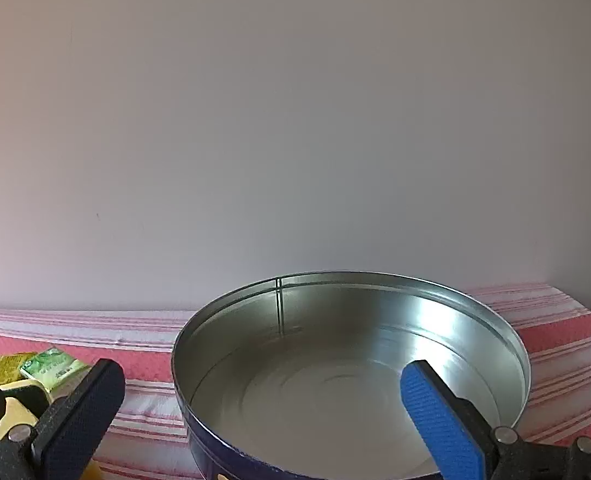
Depth comparison of the empty tin at (465, 320) and the spot at pixel (108, 220): the farther is the spot at pixel (108, 220).
The distance between the camera and the spot at pixel (333, 156) comes out to forty-one centimetres.
The spot at pixel (59, 313) lies at roughly thirty-nine centimetres from the camera.
